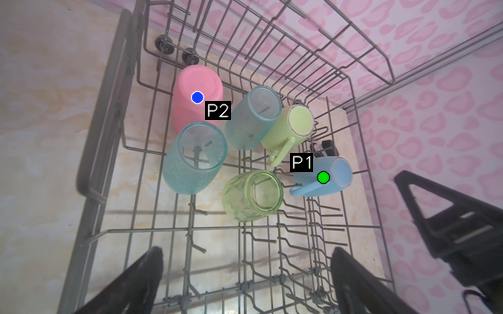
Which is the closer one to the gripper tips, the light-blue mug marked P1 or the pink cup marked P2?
the pink cup
